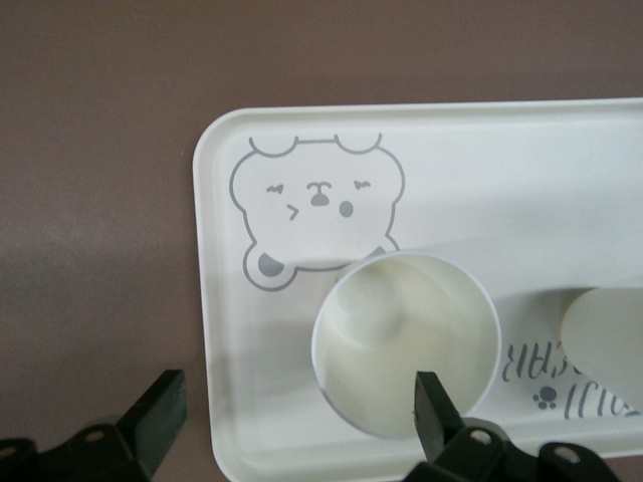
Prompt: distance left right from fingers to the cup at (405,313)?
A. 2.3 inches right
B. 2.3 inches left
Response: A

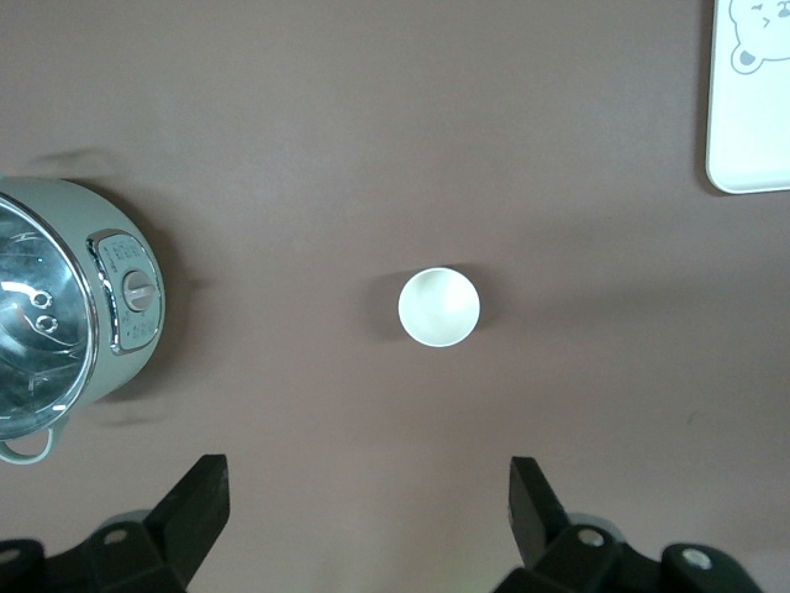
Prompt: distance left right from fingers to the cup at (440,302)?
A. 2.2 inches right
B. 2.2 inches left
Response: A

